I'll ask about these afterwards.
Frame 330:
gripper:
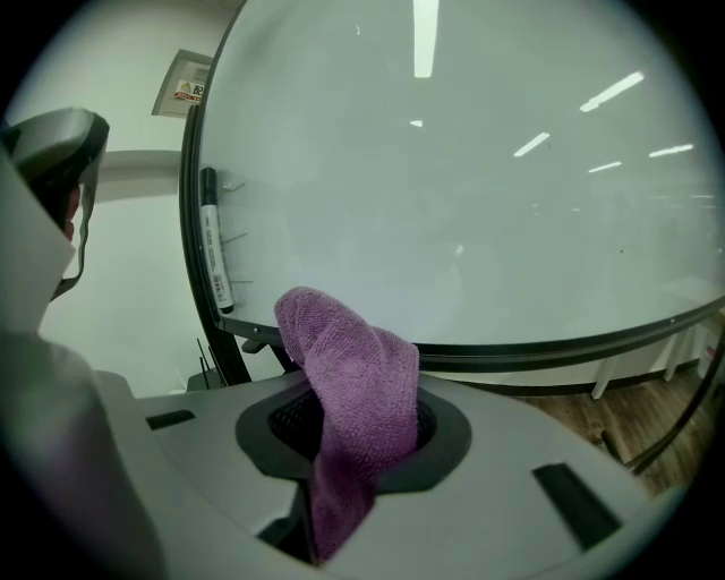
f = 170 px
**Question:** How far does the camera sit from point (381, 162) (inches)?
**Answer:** ~8.7 inches.

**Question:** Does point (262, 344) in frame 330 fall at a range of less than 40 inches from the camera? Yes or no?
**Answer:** Yes.

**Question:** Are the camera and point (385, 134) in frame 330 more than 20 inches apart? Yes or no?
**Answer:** No.

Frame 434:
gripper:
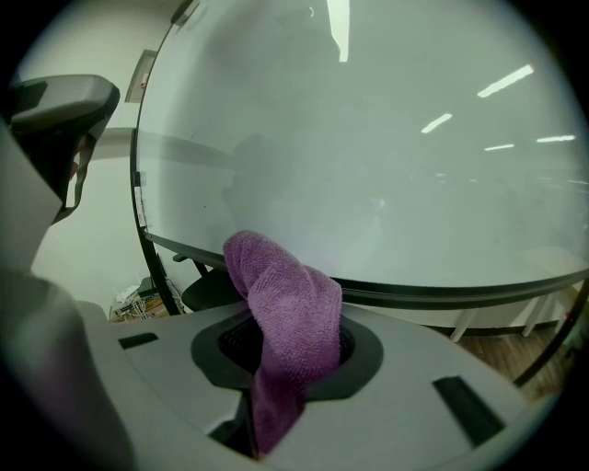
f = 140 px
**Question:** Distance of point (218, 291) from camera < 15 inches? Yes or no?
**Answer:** No.

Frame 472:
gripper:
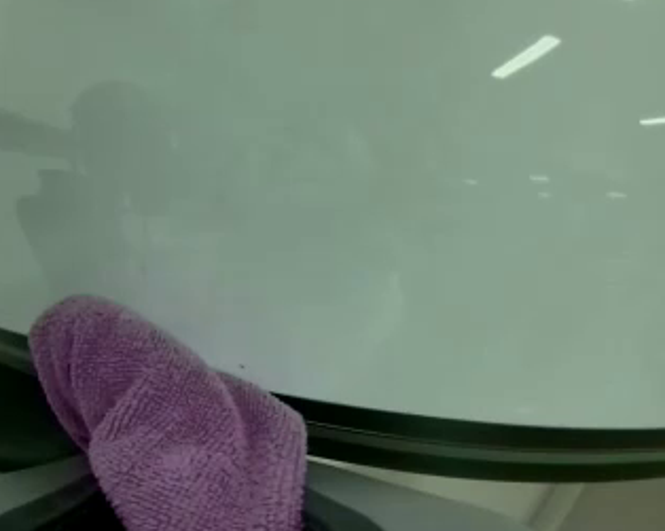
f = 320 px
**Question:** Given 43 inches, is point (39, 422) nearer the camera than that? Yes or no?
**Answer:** Yes.

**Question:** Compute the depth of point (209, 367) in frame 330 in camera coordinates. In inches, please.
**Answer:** ~25.9 inches.

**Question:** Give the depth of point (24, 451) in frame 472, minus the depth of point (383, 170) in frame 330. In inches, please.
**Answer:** 5.4 inches.

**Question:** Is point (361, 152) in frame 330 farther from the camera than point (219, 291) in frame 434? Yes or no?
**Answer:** No.

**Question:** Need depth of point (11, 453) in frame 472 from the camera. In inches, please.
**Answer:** ~13.4 inches.

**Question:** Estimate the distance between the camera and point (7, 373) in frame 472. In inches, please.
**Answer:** ~20.5 inches.

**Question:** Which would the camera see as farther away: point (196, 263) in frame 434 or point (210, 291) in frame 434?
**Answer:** Point (196, 263) in frame 434.

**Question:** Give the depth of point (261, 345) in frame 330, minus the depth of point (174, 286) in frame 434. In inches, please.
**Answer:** -12.6 inches.

